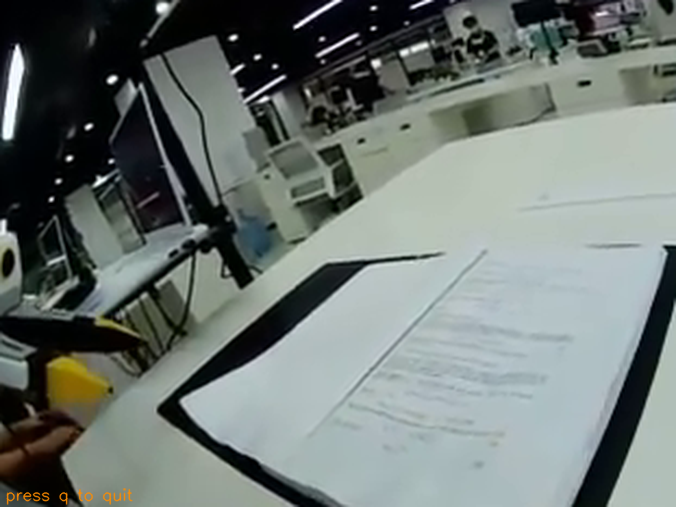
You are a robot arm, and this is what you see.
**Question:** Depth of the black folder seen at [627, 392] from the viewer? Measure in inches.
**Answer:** 8.4 inches

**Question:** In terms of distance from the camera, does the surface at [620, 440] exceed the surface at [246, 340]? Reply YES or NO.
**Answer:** NO

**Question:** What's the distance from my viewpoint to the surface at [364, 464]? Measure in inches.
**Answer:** 9.9 inches

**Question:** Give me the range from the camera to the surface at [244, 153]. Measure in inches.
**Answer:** 181.3 inches

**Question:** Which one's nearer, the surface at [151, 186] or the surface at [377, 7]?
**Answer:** The surface at [151, 186]

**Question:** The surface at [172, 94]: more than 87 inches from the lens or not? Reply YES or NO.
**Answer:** YES

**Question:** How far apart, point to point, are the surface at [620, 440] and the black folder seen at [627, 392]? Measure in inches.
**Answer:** 1.4 inches

